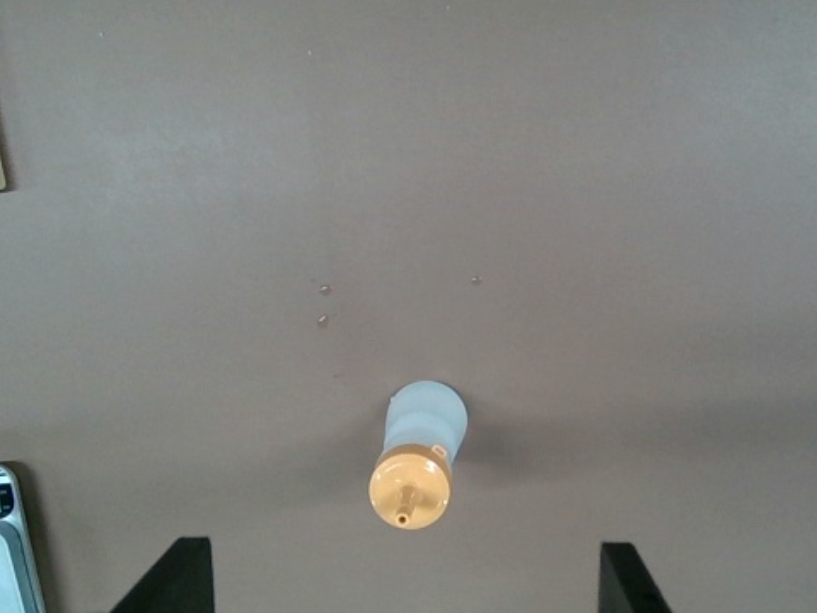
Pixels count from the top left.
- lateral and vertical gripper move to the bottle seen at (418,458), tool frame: 10 millimetres to the left / 62 millimetres down.
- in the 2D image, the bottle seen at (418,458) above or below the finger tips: Above.
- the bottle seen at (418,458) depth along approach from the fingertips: 255 millimetres.
